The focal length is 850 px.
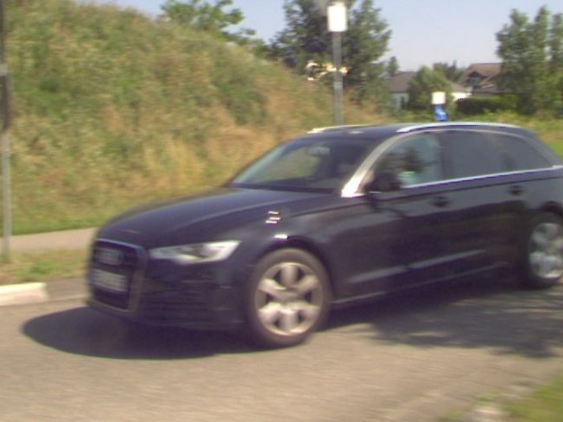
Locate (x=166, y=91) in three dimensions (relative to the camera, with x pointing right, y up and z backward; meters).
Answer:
(-2.56, 2.56, -18.53)

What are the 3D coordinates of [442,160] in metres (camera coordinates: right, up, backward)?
(1.32, 0.41, -6.98)

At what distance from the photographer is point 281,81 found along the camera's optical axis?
837 inches

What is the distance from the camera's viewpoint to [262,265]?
18.5 ft

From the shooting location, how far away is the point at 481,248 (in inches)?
275

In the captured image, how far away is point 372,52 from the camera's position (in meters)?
33.4

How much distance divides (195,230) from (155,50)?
14.6m

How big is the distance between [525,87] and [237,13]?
14485 mm

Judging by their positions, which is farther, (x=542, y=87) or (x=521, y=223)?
(x=542, y=87)

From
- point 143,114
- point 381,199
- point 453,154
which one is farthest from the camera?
point 143,114

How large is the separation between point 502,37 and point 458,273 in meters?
37.0

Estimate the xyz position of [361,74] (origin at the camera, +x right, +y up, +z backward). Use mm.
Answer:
(3215, 5301, -33868)

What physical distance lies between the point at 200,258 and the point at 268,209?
0.56m

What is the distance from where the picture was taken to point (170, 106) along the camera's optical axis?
1791cm

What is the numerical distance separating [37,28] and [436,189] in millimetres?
13959

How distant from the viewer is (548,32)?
134 ft

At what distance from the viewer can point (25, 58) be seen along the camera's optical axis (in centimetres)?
1758

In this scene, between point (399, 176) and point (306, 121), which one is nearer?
point (399, 176)

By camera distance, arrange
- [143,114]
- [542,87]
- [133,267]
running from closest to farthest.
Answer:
[133,267], [143,114], [542,87]

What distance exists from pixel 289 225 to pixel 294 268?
0.95 feet

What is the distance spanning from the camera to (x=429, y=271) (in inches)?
259

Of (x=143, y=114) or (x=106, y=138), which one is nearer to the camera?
(x=106, y=138)

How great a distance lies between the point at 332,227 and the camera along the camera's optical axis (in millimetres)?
5985
